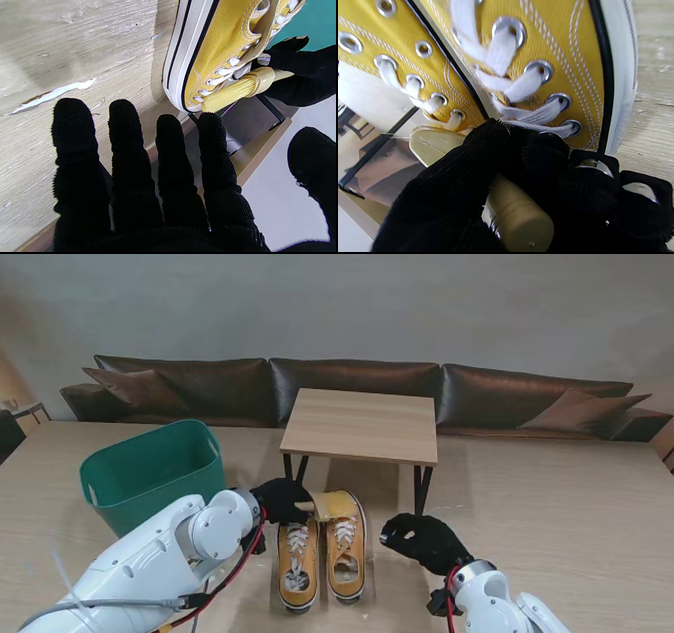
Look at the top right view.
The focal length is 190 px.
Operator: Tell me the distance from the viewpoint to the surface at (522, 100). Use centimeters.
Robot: Roughly 8.5 centimeters from the viewpoint.
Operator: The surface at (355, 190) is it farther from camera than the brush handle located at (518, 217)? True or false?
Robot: True
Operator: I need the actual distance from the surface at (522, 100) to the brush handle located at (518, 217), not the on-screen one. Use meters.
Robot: Straight line: 0.048 meters.
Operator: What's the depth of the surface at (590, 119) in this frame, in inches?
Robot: Estimated at 3.5 inches.
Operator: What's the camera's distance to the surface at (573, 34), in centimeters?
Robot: Its depth is about 6.1 centimeters.
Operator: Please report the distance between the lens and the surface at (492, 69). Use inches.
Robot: It's roughly 3.1 inches from the lens.
